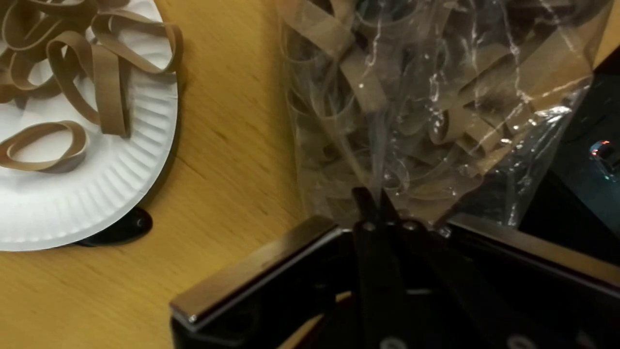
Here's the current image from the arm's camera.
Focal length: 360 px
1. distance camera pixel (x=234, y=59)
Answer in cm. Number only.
21.6
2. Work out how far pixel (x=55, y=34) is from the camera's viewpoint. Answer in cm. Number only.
20.1
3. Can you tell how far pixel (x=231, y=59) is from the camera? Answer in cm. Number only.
21.6
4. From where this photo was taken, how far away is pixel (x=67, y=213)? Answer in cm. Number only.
23.4
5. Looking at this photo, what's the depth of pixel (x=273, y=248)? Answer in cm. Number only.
11.0
